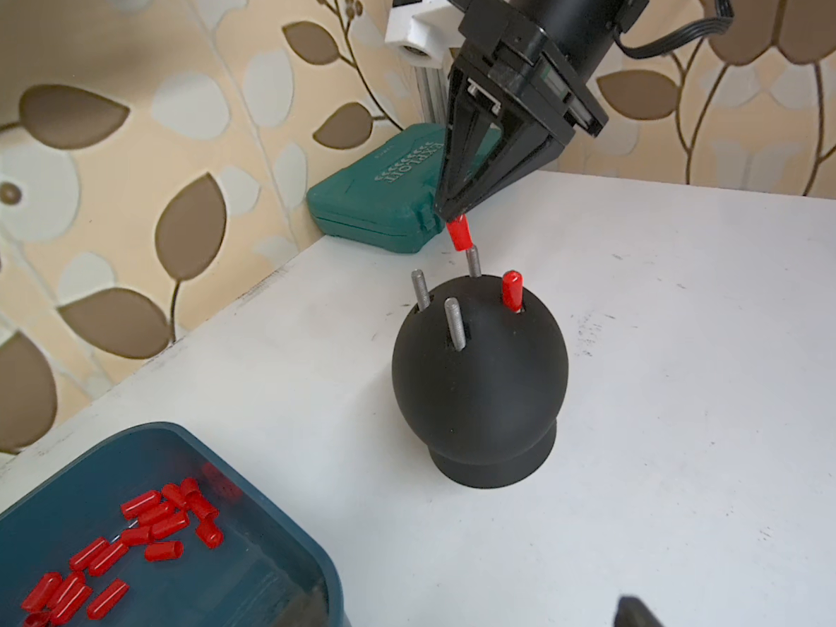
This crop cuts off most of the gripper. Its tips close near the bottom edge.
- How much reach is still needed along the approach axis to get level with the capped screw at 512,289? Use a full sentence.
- The remaining forward travel before the fingers are even with the capped screw at 512,289 is 19.8cm.
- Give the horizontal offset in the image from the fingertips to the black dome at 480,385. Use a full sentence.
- The side offset from the fingertips to the black dome at 480,385 works out to 0.7cm right.
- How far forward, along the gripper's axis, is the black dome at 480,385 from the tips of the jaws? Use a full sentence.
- For the fingertips to be even with the black dome at 480,385, the arm must advance 16.6cm.
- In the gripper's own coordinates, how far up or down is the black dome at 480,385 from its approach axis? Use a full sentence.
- The gripper's vertical error to the black dome at 480,385, expressed in its own frame, is 4.6cm down.
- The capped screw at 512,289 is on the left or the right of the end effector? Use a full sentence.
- For alignment with the capped screw at 512,289, the direction of travel is right.
